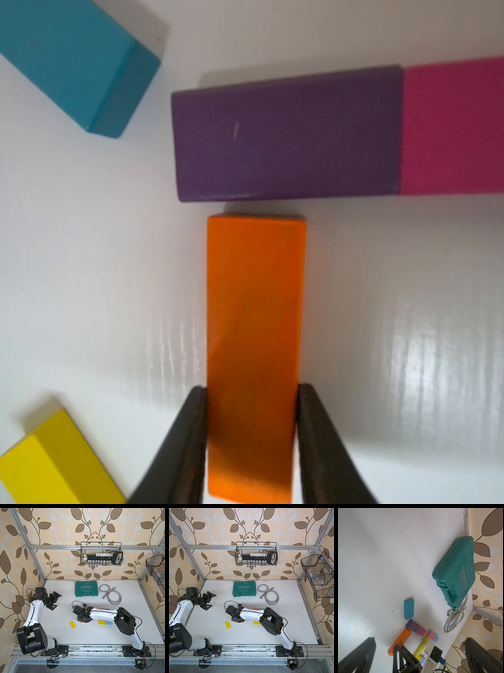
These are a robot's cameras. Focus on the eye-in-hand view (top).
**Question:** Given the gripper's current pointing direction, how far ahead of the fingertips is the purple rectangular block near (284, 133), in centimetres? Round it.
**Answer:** 2 cm along the approach axis.

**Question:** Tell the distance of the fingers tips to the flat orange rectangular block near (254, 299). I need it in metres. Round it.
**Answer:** Distance is 0.04 m.

